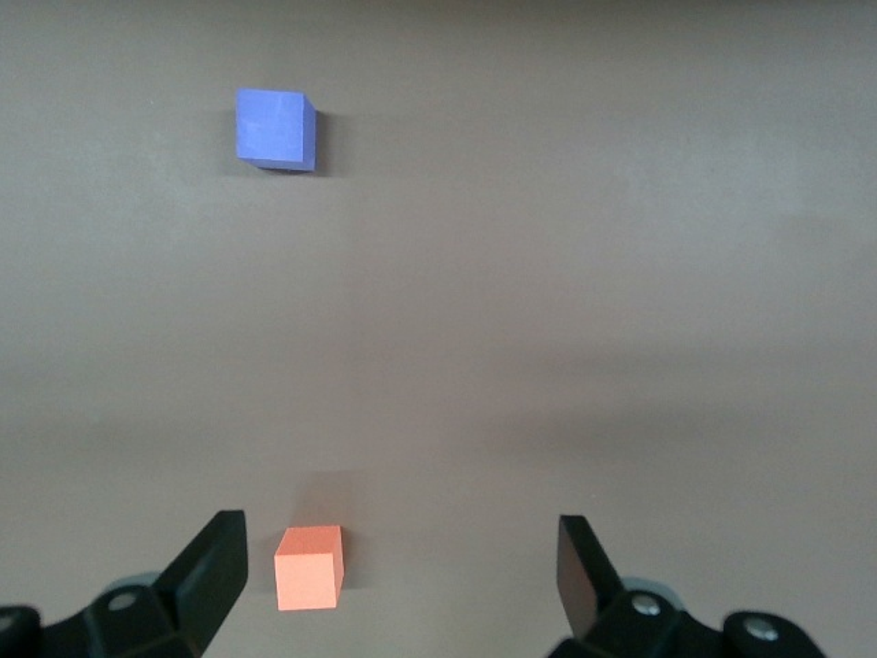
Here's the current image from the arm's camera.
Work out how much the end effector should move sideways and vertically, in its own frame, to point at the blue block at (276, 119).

13.5 cm to the left, 21.1 cm up.

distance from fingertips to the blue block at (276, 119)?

Approximately 42.0 cm.

